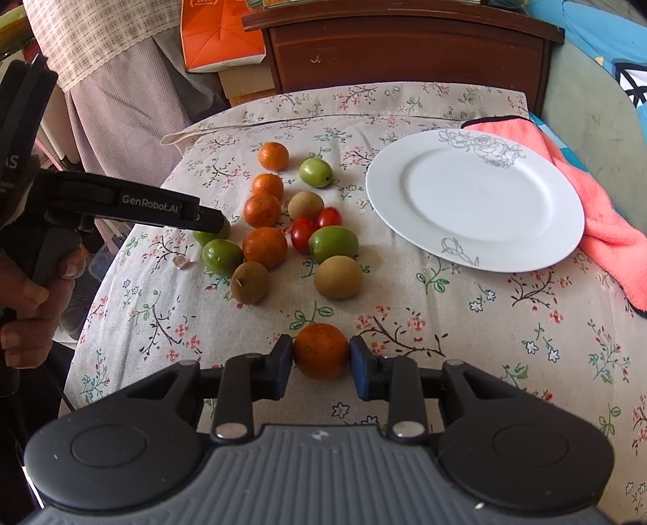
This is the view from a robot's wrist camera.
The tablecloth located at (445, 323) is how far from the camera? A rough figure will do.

Approx. 0.17 metres

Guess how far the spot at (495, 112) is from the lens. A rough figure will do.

Approx. 0.35 metres

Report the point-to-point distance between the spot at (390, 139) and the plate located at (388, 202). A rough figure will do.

Approx. 0.13 metres

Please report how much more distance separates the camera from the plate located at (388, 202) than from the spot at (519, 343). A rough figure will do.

Approx. 0.08 metres

